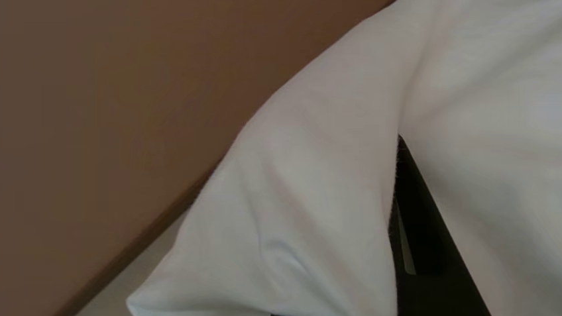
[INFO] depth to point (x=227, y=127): 106.8 centimetres
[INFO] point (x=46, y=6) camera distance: 71.0 centimetres
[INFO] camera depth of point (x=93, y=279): 105.4 centimetres
